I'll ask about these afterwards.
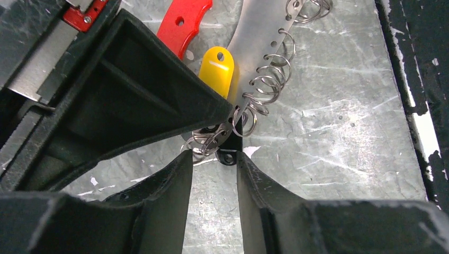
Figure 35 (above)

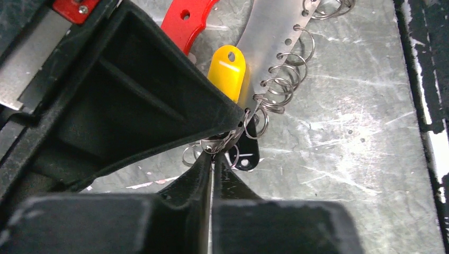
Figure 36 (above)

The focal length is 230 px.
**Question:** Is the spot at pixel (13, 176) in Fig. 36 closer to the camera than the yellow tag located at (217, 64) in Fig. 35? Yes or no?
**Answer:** yes

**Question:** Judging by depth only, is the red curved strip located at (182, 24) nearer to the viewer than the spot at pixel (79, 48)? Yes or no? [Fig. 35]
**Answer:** no

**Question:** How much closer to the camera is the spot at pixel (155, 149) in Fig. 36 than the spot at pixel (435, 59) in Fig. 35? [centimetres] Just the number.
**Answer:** 4.8

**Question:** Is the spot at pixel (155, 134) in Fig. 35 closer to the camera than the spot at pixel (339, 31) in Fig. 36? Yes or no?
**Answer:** yes

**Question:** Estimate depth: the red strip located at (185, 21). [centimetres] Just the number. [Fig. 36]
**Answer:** 15.7

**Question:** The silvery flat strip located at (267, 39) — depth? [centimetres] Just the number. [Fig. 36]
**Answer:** 15.5

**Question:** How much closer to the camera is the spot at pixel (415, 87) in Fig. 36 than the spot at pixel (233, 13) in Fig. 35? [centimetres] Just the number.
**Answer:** 2.7

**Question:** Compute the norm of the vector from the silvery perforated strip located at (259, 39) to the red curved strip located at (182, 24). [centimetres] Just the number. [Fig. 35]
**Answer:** 6.0

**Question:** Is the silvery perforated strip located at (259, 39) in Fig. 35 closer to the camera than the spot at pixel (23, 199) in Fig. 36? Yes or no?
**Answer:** no

